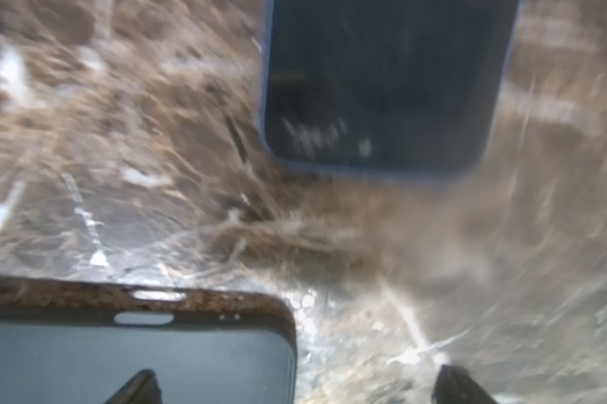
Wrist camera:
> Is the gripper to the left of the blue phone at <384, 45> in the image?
yes
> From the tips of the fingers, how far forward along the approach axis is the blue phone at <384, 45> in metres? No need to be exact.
0.04 metres
